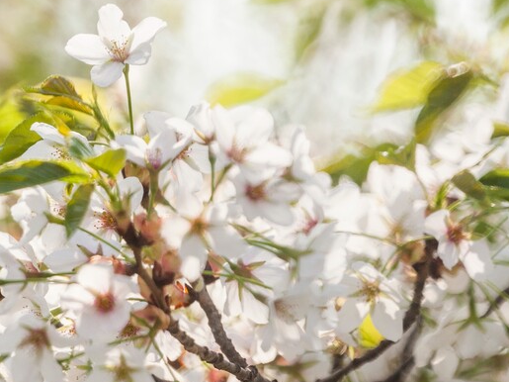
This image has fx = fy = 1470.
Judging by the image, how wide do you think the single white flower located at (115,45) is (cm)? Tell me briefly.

I'd estimate 3.4 cm.

